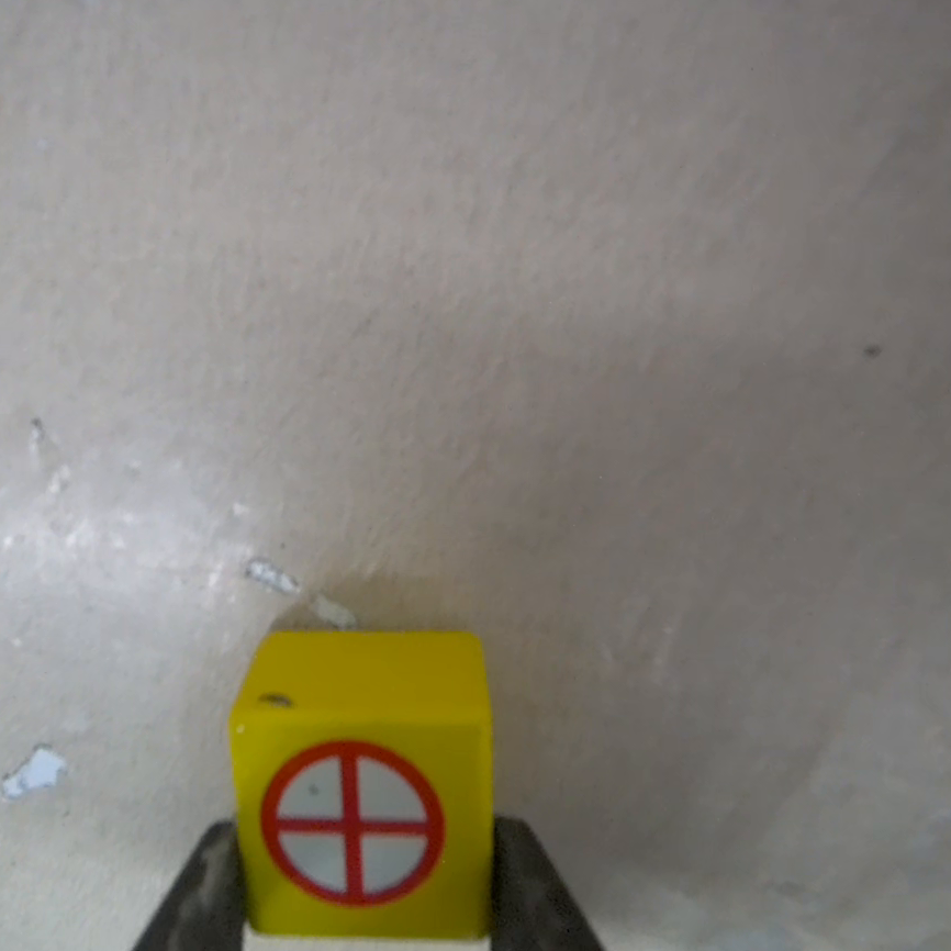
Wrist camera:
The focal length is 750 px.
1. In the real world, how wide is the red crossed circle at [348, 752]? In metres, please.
about 0.021m
